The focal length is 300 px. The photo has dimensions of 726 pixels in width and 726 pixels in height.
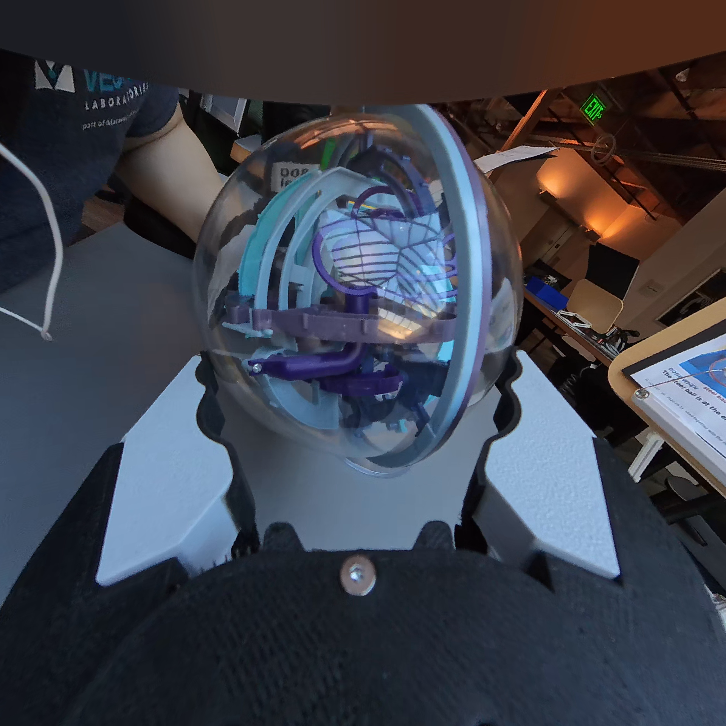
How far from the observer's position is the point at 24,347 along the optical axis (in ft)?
0.626

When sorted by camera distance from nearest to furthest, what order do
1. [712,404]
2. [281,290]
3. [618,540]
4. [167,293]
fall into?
[618,540] → [281,290] → [167,293] → [712,404]

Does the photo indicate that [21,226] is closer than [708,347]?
Yes

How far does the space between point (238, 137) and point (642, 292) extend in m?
5.534

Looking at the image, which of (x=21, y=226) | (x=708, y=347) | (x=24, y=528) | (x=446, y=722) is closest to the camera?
(x=446, y=722)

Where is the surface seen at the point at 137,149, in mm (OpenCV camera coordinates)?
(-235, -222, 317)

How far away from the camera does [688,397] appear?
1.092ft

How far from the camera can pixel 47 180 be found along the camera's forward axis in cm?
19.8

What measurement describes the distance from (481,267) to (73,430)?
22.3cm

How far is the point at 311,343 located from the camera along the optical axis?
10.4cm

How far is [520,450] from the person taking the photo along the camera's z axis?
3.03 inches

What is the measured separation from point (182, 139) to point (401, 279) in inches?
15.00

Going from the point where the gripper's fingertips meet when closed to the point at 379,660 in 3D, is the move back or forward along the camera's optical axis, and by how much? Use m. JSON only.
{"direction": "back", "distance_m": 0.112}

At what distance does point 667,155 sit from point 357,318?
6.644 meters

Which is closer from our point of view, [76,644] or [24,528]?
[76,644]

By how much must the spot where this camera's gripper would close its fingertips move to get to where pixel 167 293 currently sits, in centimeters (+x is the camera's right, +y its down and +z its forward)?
(-18.7, -5.4, 14.0)

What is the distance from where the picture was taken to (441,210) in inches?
3.66

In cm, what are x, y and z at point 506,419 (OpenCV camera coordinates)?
(4.6, 1.8, 9.7)

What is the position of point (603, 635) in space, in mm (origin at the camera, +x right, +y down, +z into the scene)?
(37, 42, 47)

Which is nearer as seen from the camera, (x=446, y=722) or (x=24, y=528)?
(x=446, y=722)

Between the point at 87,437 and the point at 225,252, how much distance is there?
0.474ft

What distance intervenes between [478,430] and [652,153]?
259.03 inches

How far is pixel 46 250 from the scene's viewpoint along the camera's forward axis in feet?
0.750

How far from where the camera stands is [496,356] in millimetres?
112

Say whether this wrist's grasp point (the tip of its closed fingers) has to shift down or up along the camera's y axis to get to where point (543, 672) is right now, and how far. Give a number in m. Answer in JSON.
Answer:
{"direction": "down", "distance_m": 0.054}

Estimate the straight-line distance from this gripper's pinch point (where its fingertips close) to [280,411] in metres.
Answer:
0.058

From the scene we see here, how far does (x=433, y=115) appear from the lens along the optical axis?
9.4 cm
